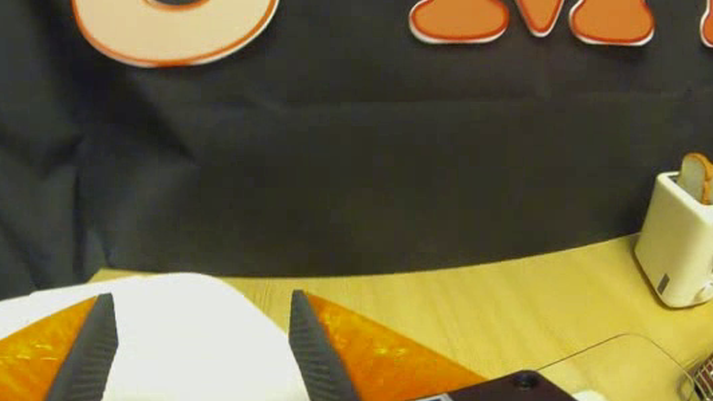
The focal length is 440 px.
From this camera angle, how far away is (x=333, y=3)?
1.383 feet

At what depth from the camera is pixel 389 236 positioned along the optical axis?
0.600 m

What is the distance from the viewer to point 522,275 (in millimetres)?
659

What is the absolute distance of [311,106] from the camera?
48.2 cm

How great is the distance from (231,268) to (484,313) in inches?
14.98

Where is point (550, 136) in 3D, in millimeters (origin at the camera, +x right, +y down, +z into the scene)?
(262, -78, 525)

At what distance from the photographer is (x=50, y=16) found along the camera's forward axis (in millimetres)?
434

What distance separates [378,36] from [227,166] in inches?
10.25

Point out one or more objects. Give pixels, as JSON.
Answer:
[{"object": "clear container", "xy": [617, 381]}, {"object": "toaster", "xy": [690, 240]}, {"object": "white rice cooker", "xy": [188, 362]}]

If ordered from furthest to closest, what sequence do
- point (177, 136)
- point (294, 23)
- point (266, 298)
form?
1. point (266, 298)
2. point (177, 136)
3. point (294, 23)

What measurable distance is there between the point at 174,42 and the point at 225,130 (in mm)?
138

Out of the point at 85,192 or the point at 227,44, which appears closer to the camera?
the point at 227,44

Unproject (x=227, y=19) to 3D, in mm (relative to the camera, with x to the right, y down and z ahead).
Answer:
(-137, -230, 425)

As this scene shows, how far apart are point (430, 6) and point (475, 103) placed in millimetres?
137

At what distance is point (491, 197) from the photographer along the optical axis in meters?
0.575

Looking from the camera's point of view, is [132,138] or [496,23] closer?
[496,23]

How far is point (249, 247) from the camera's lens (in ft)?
1.950

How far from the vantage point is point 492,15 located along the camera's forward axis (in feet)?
1.410
